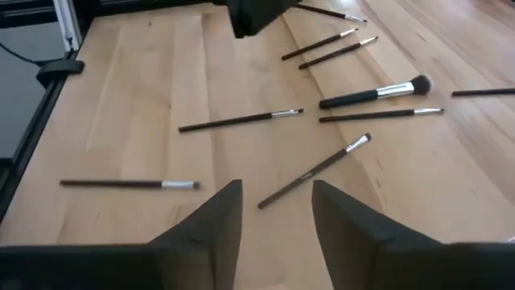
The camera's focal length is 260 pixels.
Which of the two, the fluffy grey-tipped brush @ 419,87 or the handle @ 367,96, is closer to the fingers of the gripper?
It's the handle that's closer.
